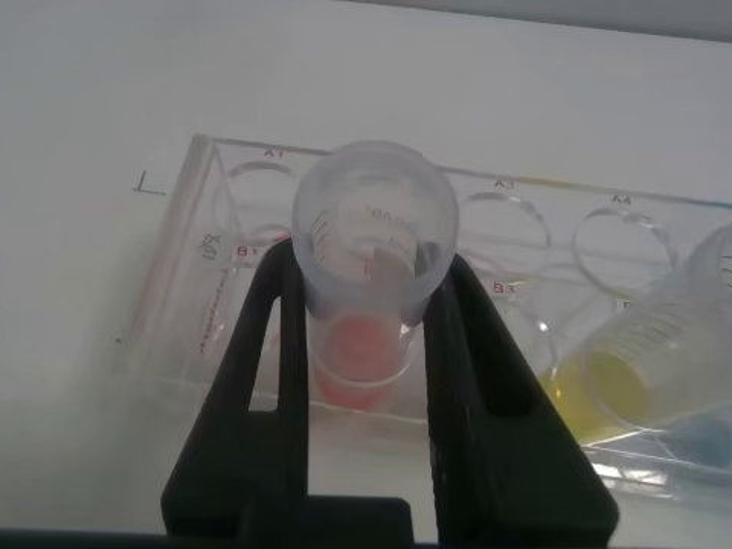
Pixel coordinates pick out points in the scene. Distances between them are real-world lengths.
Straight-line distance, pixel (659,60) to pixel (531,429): 0.295 meters.
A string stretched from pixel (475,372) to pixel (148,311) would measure 0.158 meters.
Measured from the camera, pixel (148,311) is 0.203 meters away.
